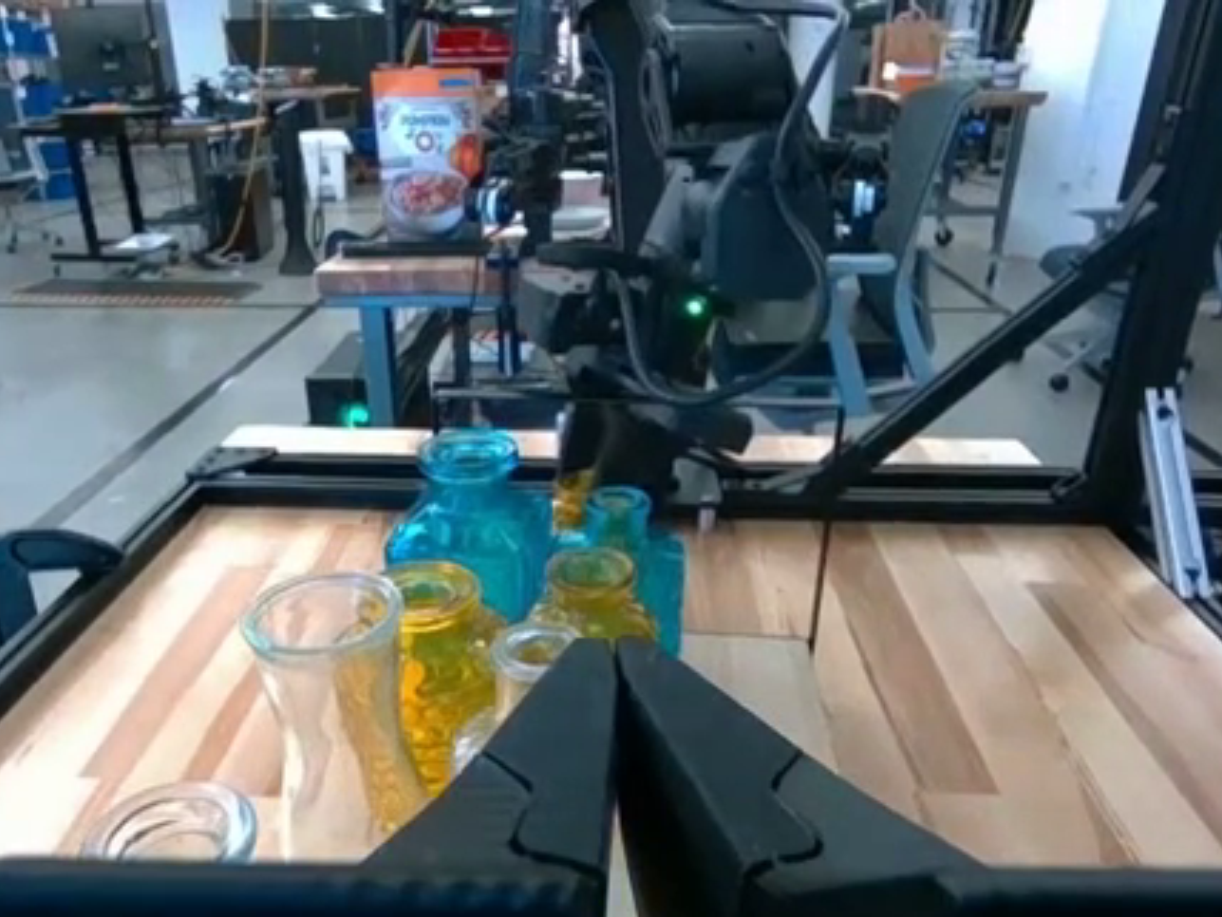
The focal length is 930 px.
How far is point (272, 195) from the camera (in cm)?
565.6
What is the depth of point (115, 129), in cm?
516.4
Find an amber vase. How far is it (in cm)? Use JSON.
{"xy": [451, 625], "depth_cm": 36.0}
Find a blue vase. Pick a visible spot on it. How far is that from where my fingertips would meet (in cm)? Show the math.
Where the fingertips would meet: pixel (621, 683), depth ~ 11.0 cm
Blue vase: pixel (468, 525), depth ~ 42.2 cm
Ahead = object depth - fingertip depth = 42.2 - 11.0 = 31.2 cm
Right of the fingertips ~ -4.1 cm
Down from the fingertips ~ -1.7 cm
Total distance = sqrt(ahead**2 + right**2 + down**2) = sqrt(31.2**2 + (-4.1)**2 + (-1.7)**2) = 31.5 cm
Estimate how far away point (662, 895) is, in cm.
8.1
